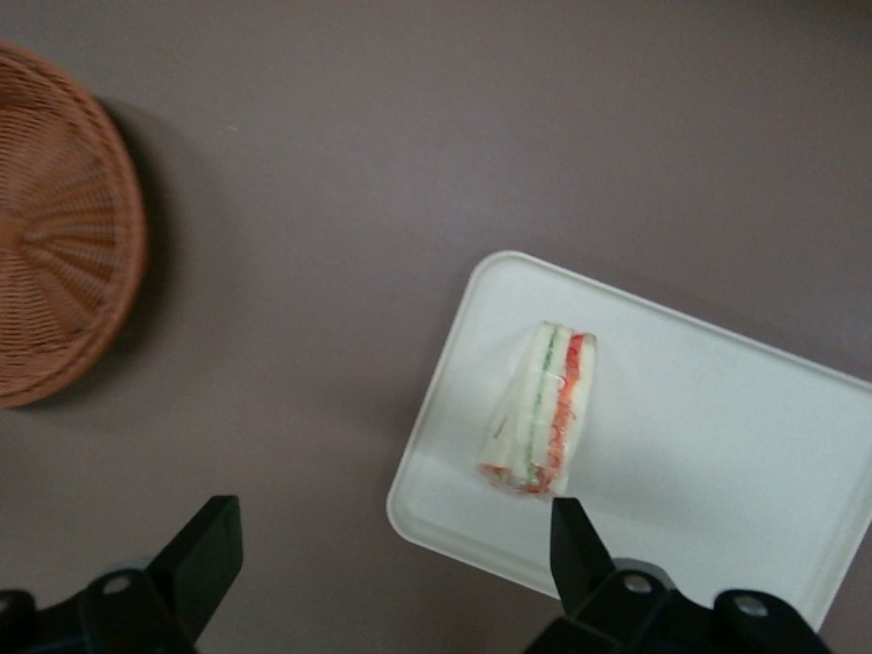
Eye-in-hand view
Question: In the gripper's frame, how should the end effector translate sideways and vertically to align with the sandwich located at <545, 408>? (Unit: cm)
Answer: 9.1 cm right and 3.9 cm down.

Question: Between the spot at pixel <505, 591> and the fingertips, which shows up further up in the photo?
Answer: The fingertips.

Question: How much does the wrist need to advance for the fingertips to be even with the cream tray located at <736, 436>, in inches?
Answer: Approximately 10.5 in.

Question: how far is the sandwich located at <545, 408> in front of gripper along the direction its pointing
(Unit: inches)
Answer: Approximately 8.7 in.

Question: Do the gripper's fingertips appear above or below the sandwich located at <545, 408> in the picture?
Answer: Below.

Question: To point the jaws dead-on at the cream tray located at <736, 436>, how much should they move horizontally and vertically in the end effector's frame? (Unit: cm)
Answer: 26.2 cm right and 7.9 cm down.

